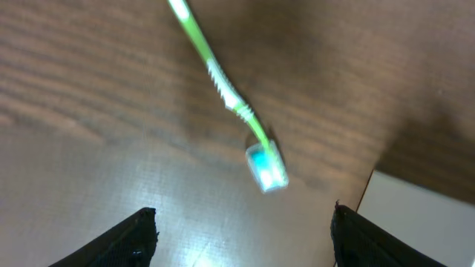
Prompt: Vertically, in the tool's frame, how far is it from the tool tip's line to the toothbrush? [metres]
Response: It's 0.011 m up.

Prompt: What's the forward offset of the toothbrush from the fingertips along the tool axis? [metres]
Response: Looks like 0.105 m.

